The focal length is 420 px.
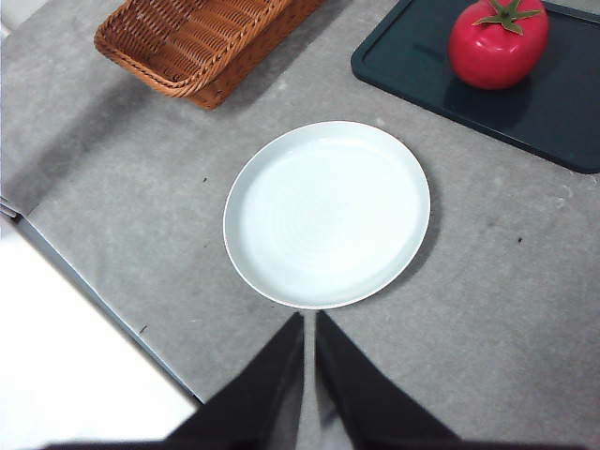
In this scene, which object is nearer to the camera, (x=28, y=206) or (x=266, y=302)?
(x=266, y=302)

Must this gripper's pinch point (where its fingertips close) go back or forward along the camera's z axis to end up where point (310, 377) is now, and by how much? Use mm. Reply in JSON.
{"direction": "forward", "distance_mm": 206}

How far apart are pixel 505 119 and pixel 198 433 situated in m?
0.388

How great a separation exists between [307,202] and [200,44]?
0.278 metres

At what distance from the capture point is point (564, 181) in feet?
1.143

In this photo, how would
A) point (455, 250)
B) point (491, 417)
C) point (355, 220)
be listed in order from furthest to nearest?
point (355, 220), point (455, 250), point (491, 417)

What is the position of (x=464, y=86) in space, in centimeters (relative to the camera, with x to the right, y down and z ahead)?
(15.0, -13.1, 40.7)

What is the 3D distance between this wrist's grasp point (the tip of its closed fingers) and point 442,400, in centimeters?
22.4

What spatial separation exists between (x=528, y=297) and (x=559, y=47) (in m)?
0.248

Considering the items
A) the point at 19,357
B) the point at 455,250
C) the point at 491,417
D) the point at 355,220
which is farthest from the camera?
the point at 19,357

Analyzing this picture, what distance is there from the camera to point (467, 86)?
1.330 ft

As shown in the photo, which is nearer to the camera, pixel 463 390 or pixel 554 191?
pixel 463 390

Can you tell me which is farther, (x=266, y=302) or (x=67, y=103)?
(x=67, y=103)

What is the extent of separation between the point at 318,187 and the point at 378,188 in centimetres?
5.6

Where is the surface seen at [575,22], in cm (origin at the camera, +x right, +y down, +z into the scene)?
(25.9, -19.6, 40.9)

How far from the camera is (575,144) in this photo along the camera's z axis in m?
0.353

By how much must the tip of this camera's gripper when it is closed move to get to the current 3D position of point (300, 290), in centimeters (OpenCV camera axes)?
(-0.7, 2.7, 23.4)

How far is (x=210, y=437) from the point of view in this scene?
2.61 inches

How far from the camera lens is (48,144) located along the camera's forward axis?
0.527 m

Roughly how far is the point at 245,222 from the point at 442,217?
0.583 feet

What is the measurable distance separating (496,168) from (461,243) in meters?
0.077

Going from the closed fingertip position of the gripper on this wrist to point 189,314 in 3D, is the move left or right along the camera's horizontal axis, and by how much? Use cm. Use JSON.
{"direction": "left", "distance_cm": 10.6}

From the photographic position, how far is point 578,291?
31.0 centimetres

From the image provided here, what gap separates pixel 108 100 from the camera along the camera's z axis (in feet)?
1.757

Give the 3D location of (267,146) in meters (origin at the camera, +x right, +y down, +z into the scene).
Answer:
(-0.039, -0.076, 0.418)

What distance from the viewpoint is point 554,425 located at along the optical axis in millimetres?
279

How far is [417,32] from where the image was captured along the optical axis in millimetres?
453
